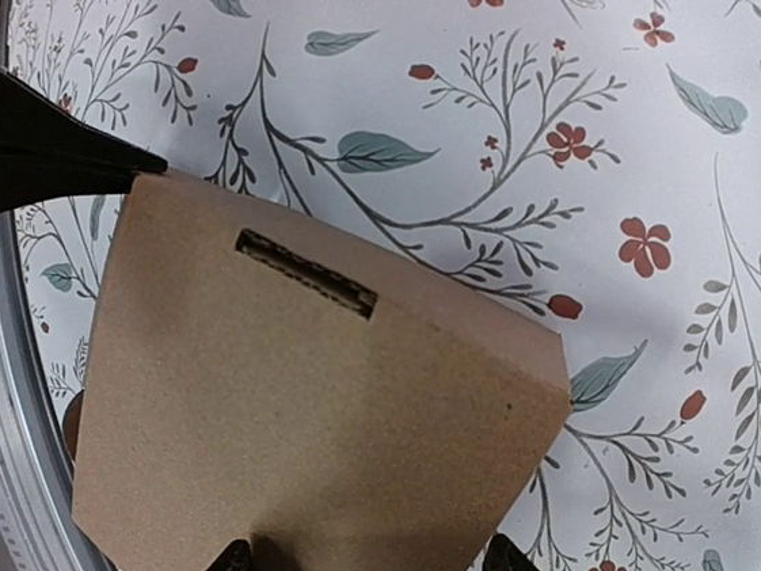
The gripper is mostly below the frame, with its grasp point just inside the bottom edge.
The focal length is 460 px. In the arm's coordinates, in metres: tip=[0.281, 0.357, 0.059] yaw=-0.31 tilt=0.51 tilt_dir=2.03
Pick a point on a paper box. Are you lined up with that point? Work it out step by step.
Paper box: pixel (301, 394)
Spot straight below the gripper: (368, 561)
Gap right in the image: about -0.008 m
Gap up in the image: about 0.041 m
Image right, in the arm's axes = (cos(yaw), sin(yaw)) = (cos(-0.31), sin(-0.31)) = (0.952, -0.305)
Image up, in the arm's axes = (-sin(yaw), cos(yaw)) = (0.305, 0.952)
Move = gap right * image right + gap up * image up = -0.008 * (0.952, -0.305) + 0.041 * (0.305, 0.952) = (0.005, 0.041) m
Target = tip + move = (0.281, 0.357) + (0.005, 0.041) = (0.286, 0.398) m
Length of the move = sqrt(0.005^2 + 0.041^2) = 0.041 m
Lined up (within 0.02 m)? 0.041 >= 0.02, so no
